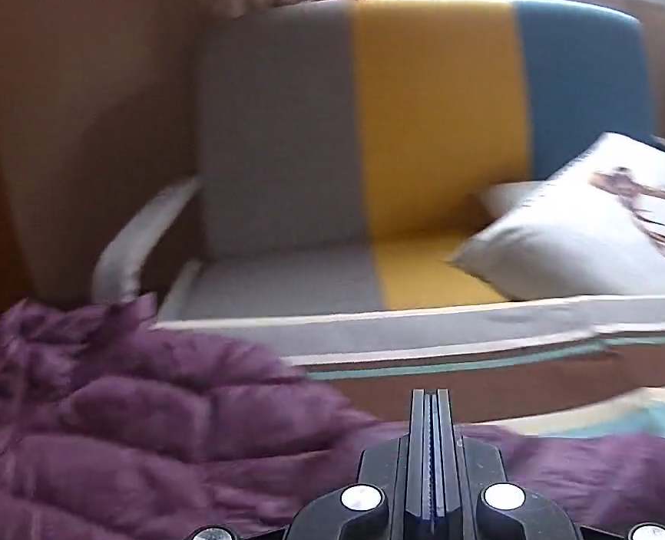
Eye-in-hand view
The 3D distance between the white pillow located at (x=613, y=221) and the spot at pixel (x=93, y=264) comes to 152.9 cm.
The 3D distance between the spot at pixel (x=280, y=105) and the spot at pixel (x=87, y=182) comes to 80.2 cm.
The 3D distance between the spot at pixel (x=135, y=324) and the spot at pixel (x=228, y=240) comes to 71.7 cm.
